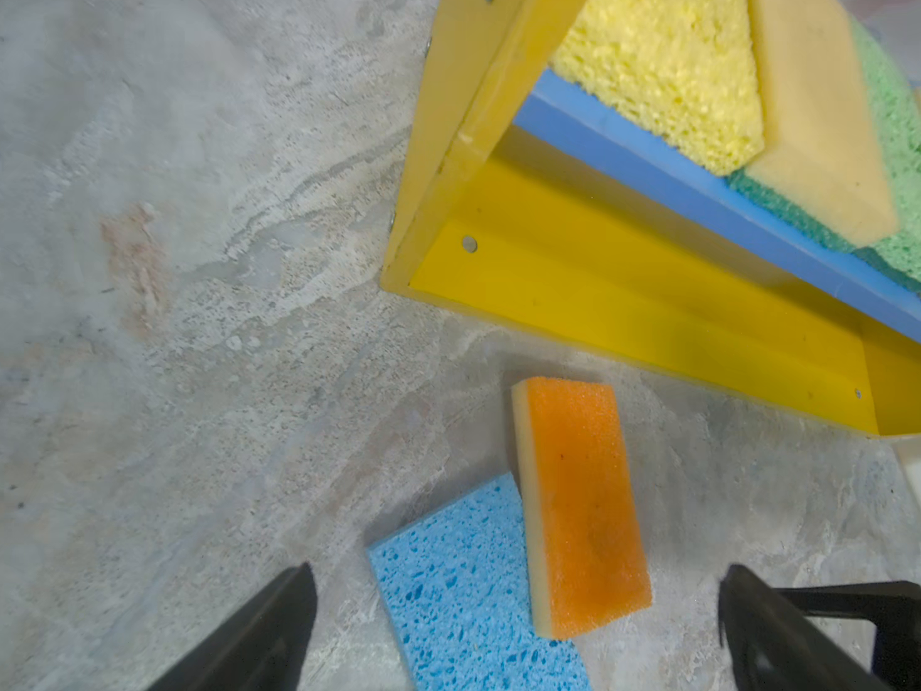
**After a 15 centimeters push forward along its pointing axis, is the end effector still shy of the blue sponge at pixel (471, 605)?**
nope

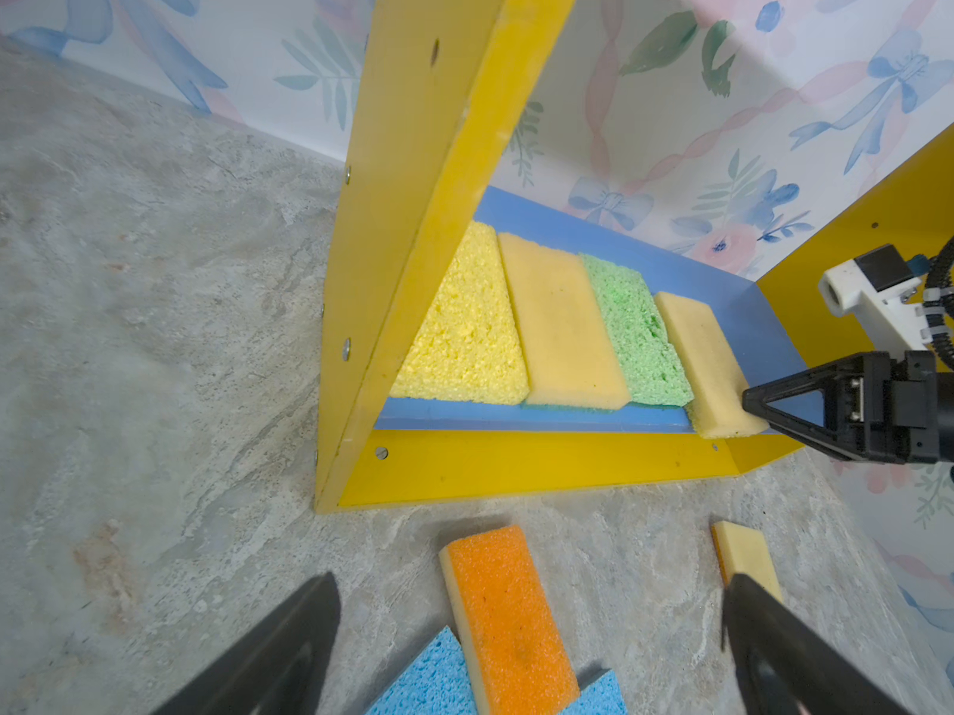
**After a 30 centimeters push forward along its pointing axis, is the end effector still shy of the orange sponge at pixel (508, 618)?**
nope

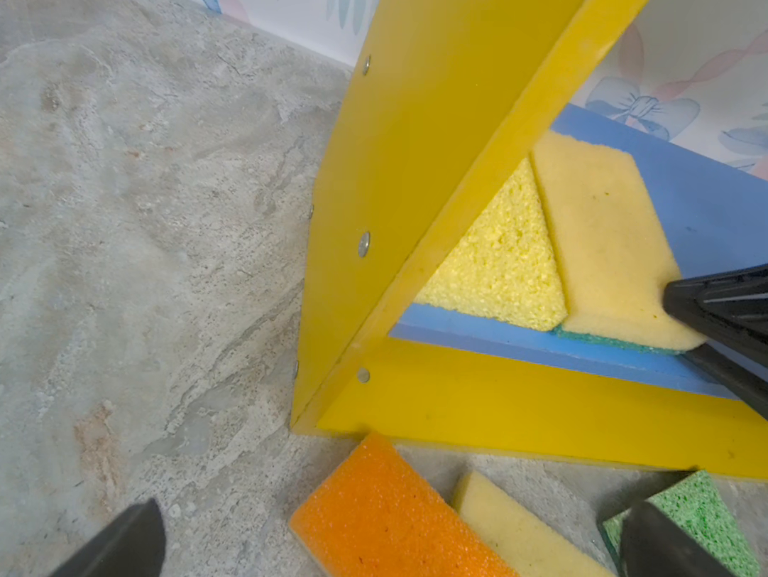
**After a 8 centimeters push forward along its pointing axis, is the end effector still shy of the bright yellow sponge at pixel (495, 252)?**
yep

